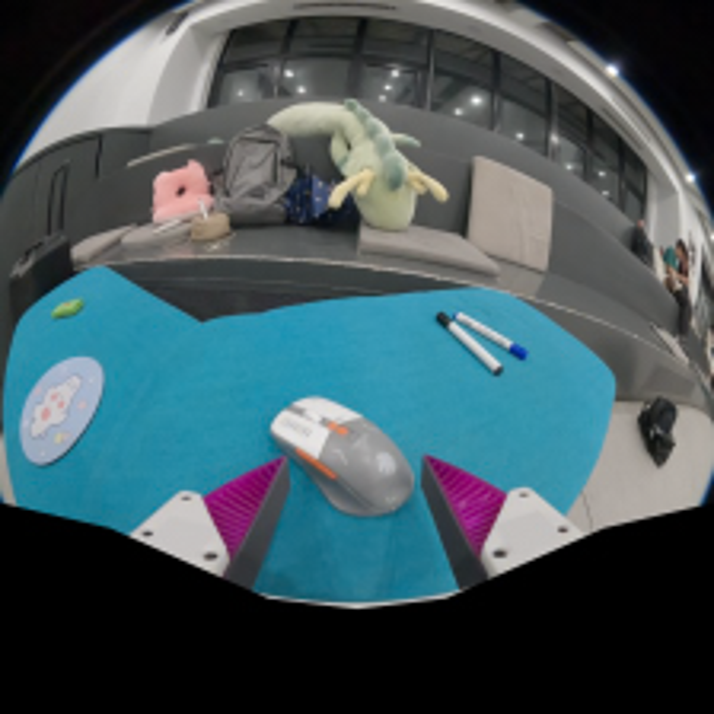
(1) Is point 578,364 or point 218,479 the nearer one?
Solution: point 218,479
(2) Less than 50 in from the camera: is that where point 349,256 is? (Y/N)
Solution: Y
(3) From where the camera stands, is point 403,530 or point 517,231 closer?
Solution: point 403,530
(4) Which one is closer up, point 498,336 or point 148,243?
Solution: point 498,336
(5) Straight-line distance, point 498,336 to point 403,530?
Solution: 14.1 in
